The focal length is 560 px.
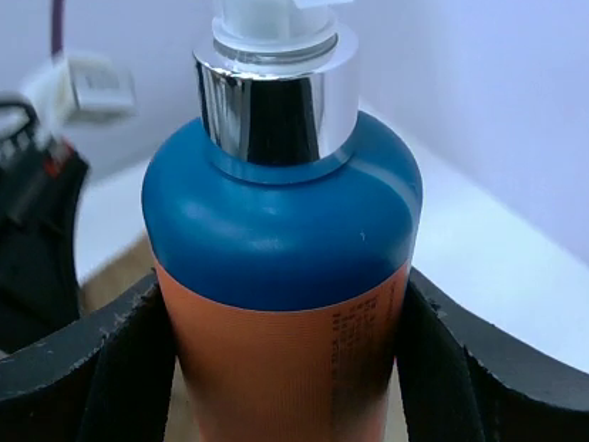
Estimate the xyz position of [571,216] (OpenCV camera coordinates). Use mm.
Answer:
(258, -4, 514)

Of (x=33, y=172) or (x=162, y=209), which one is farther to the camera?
(x=33, y=172)

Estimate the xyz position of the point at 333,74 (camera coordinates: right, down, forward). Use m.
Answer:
(0.006, -0.023, 0.085)

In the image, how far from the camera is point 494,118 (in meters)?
0.545

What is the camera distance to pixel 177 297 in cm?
10.5

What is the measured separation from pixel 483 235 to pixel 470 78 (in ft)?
0.536

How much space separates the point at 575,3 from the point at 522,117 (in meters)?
0.121

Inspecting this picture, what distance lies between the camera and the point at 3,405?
6.3 centimetres

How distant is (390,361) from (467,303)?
0.430 meters

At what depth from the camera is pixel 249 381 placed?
0.354 feet

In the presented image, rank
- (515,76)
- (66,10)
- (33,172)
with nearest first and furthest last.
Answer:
(33,172)
(515,76)
(66,10)

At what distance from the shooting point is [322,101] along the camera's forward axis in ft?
0.285

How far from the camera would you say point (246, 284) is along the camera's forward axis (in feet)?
0.302

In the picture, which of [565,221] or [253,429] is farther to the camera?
[565,221]

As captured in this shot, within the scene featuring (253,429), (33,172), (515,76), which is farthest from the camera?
(515,76)

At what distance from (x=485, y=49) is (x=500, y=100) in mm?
50

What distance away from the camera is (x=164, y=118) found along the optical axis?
2.685 feet

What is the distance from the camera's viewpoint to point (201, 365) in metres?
0.114

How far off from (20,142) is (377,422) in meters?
0.230

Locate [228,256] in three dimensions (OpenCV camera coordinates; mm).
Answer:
(-11, 6, 91)

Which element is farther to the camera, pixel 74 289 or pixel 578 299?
pixel 578 299

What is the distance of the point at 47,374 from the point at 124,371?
22mm

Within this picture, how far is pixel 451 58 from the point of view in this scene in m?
0.561
